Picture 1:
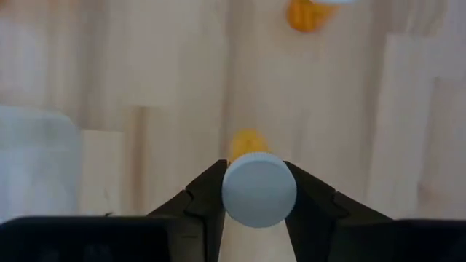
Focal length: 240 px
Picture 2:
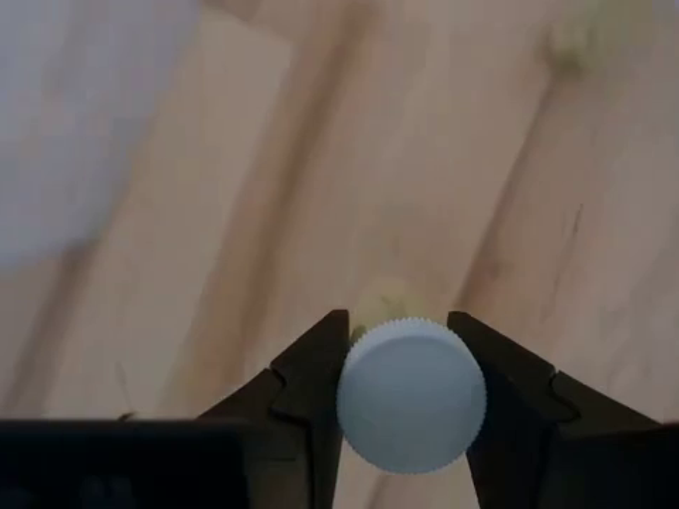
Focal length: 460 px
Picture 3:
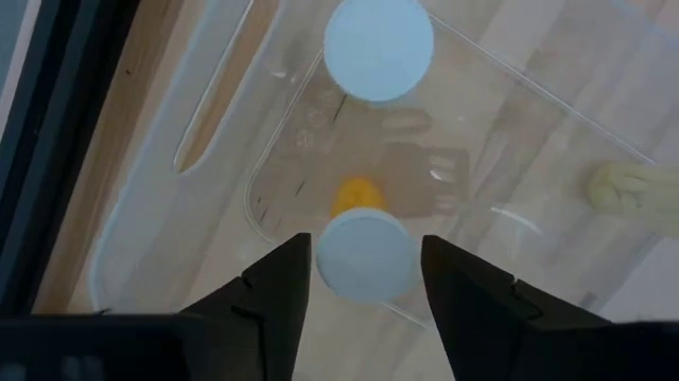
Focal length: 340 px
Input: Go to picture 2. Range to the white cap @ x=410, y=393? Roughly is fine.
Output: The distance from the camera to the white cap @ x=410, y=393 is 0.08 metres.
